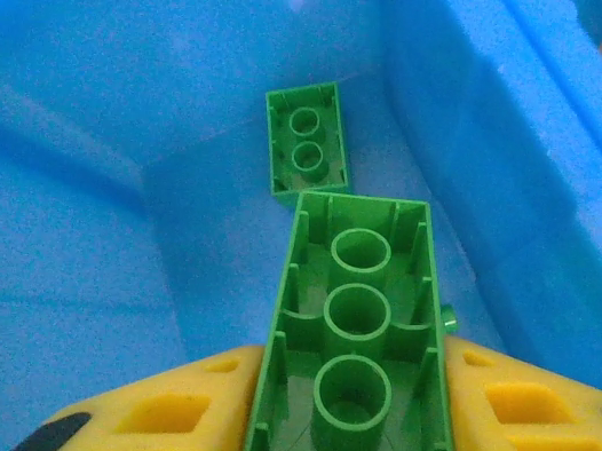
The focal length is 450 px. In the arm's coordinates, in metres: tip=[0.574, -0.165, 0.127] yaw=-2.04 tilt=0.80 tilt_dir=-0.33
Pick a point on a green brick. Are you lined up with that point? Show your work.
Green brick: pixel (350, 394)
Spot straight below the gripper: (343, 366)
Gap right in the picture ≈ 0.001 m
Gap up in the picture ≈ -0.005 m
Picture right, in the arm's axes = (cos(yaw), sin(yaw)) = (cos(-2.04), sin(-2.04)) = (-0.452, -0.892)
Picture up, in the arm's axes = (-sin(yaw), cos(yaw)) = (0.892, -0.452)
Move = gap right × picture right + gap up × picture up = 0.001 × (-0.452, -0.892) + (-0.005) × (0.892, -0.452) = (-0.005, 0.001) m
Goal = tip + move = (0.574, -0.165) + (-0.005, 0.001) = (0.569, -0.164) m
Distance to move = √((-0.005)² + 0.001²) = 0.005 m
Lined up (within 0.02 m)? 0.005 < 0.02, so yes
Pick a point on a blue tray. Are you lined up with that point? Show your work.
Blue tray: pixel (127, 45)
Spot straight below the gripper: (343, 366)
Gap right in the picture ≈ -0.075 m
Gap up in the picture ≈ 0.100 m
Picture right, in the arm's axes = (cos(yaw), sin(yaw)) = (cos(-2.04), sin(-2.04)) = (-0.452, -0.892)
Picture up, in the arm's axes = (-sin(yaw), cos(yaw)) = (0.892, -0.452)
Move = gap right × picture right + gap up × picture up = -0.075 × (-0.452, -0.892) + 0.100 × (0.892, -0.452) = (0.123, 0.022) m
Goal = tip + move = (0.574, -0.165) + (0.123, 0.022) = (0.697, -0.143) m
Distance to move = √(0.123² + 0.022²) = 0.125 m
Lined up (within 0.02 m)? 0.125 ≥ 0.02, so no
